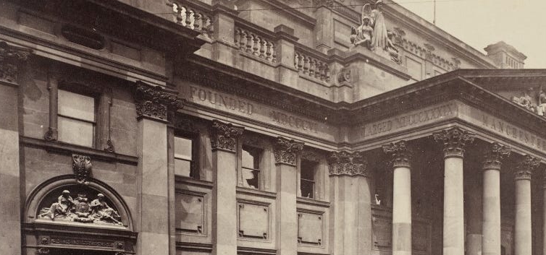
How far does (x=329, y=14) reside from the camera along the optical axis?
90.9 ft

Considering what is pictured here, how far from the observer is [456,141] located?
21129 mm

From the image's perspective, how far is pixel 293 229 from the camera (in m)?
22.4

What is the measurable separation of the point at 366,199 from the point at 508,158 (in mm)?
5346

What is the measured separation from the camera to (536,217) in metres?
31.9

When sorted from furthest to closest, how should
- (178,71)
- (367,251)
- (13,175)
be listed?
(367,251) > (178,71) > (13,175)

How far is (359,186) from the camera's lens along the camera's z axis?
2430 cm

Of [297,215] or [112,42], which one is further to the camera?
[297,215]

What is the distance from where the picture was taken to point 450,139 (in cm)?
2114

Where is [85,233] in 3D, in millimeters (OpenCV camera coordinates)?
(-4382, 2497, 15821)

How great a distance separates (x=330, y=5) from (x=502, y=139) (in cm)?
917

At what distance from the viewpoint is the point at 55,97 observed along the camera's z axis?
16.1 m

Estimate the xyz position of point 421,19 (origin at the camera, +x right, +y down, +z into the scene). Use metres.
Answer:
(7.16, -5.23, 31.88)

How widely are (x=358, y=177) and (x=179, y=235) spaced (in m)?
7.80

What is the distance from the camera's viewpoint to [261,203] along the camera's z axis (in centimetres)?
2194

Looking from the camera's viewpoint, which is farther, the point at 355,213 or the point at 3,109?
the point at 355,213

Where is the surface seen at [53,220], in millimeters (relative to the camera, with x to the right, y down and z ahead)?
(-5015, 2144, 15513)

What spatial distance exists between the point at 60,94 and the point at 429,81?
11321 millimetres

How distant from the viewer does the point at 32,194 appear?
599 inches

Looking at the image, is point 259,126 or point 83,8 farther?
point 259,126

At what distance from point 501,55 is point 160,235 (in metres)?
27.5

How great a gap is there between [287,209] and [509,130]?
27.9 feet

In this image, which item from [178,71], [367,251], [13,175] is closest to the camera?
[13,175]
